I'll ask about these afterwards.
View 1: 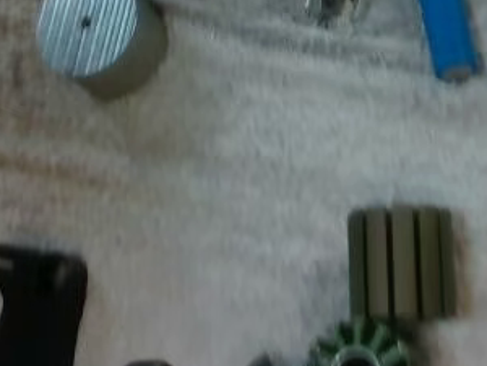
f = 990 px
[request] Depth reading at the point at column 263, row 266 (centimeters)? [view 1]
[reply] Roughly 41.2 cm from the viewpoint.
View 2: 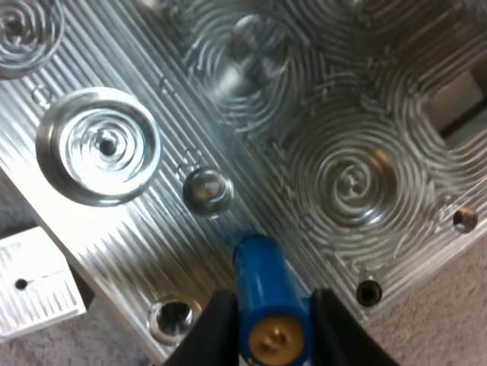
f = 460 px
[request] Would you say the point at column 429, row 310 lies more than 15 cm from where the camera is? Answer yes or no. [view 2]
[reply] Yes.
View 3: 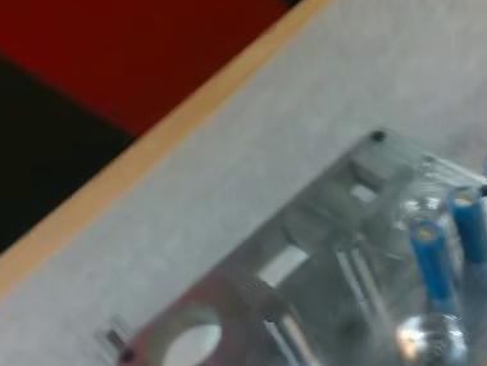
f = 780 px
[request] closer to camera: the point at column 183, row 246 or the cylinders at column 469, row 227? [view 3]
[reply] I'd say the cylinders at column 469, row 227.
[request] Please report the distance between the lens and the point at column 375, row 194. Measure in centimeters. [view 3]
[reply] About 50.1 cm.
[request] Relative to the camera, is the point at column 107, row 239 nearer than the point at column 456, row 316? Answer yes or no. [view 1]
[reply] No.
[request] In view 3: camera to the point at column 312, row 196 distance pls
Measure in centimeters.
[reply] Around 52.0 cm.
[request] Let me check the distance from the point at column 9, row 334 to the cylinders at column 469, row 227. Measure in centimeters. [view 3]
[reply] 37.7 cm or so.
